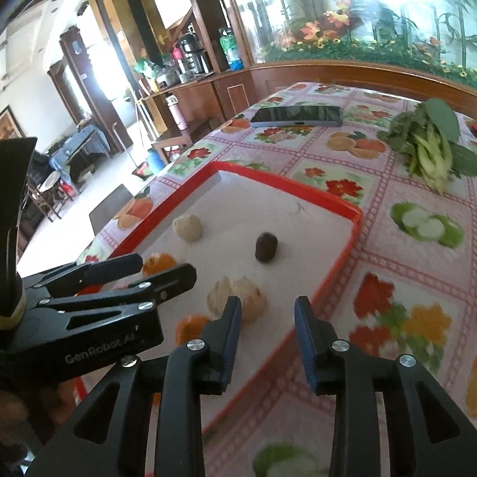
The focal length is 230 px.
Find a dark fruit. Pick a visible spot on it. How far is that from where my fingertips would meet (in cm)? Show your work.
Where the fingertips would meet: at (266, 307), depth ~ 12.9 cm
Dark fruit: at (265, 249), depth ~ 18.9 cm
Ahead = object depth - fingertip depth = 18.9 - 12.9 = 6.0 cm
Right of the fingertips ~ 0.0 cm
Down from the fingertips ~ -3.3 cm
Total distance = sqrt(ahead**2 + right**2 + down**2) = sqrt(6.0**2 + 0.0**2 + (-3.3)**2) = 6.8 cm
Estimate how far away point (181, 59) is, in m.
1.15
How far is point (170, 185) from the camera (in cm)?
30.6
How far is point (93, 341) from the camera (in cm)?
6.3
